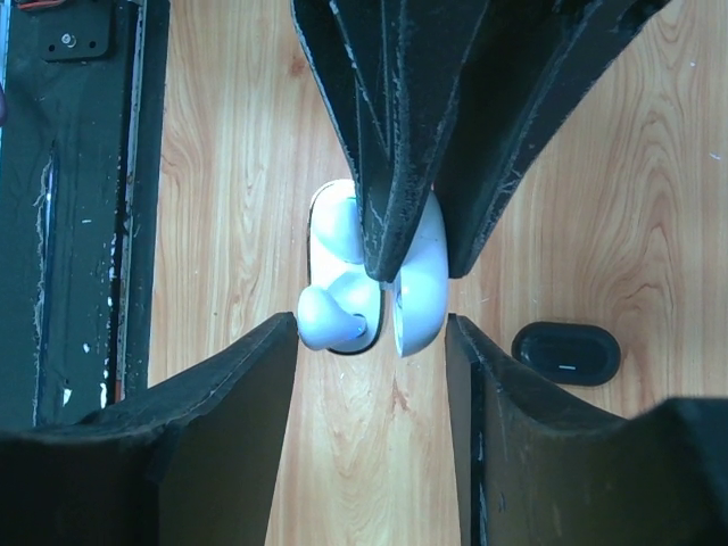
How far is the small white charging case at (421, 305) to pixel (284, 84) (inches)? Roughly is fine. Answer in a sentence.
The straight-line distance between the small white charging case at (421, 305) and pixel (284, 84) is 12 inches.
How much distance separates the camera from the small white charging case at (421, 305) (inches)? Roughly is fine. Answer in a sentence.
The distance between the camera and the small white charging case at (421, 305) comes out to 5 inches.
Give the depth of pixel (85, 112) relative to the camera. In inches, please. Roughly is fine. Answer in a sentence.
Relative to the camera, pixel (85, 112) sits at a depth of 17 inches.
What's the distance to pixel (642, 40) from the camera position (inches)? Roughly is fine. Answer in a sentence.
The depth of pixel (642, 40) is 13 inches.
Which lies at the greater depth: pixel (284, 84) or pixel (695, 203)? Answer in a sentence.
Of the two, pixel (284, 84) and pixel (695, 203), the farther is pixel (284, 84).
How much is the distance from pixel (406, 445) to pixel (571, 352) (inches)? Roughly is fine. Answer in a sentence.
The distance separating pixel (406, 445) and pixel (571, 352) is roughly 5 inches.
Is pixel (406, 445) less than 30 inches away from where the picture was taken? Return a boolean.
True
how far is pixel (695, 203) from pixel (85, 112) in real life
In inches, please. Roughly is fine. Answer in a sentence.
The straight-line distance between pixel (85, 112) and pixel (695, 203) is 19 inches.
